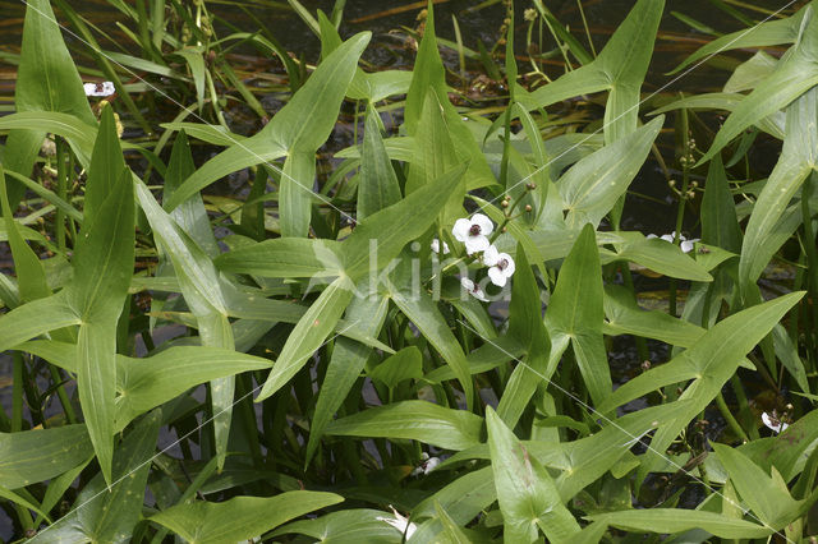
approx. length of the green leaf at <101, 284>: 0.21 m.
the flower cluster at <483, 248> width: 0.03 m.
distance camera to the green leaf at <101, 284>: 0.80 m.
